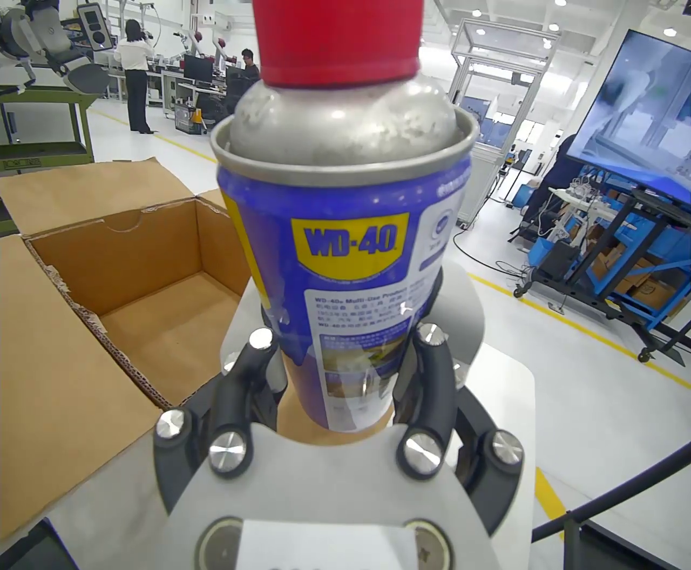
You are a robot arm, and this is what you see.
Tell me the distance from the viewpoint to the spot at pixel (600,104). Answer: The depth is 1.52 m.
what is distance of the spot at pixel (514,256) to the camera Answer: The depth is 2.77 m.
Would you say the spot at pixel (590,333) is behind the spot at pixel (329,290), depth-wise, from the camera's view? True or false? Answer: True.
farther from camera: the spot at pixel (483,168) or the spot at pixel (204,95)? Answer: It would be the spot at pixel (204,95).
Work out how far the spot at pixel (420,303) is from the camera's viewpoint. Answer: Looks like 0.08 m.
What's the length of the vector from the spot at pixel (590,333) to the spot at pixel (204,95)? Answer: approx 5.54 m
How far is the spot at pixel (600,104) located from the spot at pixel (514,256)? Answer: They're about 1.57 m apart.
